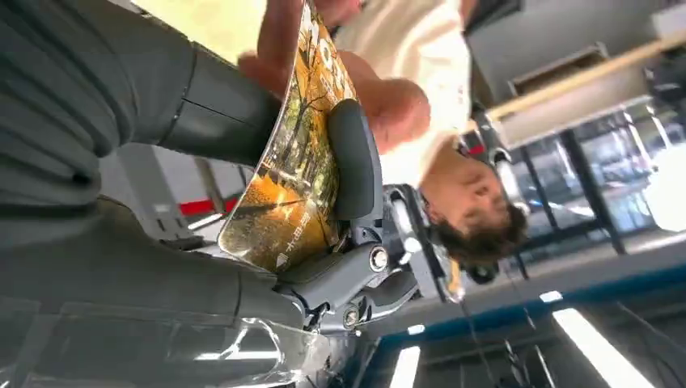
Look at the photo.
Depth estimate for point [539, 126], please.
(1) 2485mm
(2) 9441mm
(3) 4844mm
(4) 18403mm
(1) 2485mm
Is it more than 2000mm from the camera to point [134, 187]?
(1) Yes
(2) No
(2) No
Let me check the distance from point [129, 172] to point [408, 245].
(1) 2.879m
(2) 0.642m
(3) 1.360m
(3) 1.360m
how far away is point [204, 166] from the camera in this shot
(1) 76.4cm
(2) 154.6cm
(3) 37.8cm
(2) 154.6cm
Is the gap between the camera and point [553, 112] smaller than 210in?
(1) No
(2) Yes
(2) Yes
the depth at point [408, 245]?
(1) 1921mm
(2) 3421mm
(1) 1921mm
